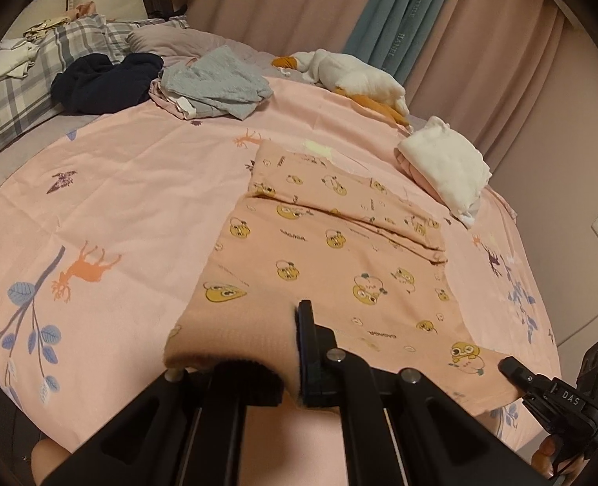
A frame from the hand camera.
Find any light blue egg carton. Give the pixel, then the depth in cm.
Light blue egg carton not found.
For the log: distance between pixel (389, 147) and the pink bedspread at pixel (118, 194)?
Approximately 62.1 cm.
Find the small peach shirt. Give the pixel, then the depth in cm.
(334, 256), 28.2 cm
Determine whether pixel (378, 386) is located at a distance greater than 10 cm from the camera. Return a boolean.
False
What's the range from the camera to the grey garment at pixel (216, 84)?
Approximately 45.7 cm.
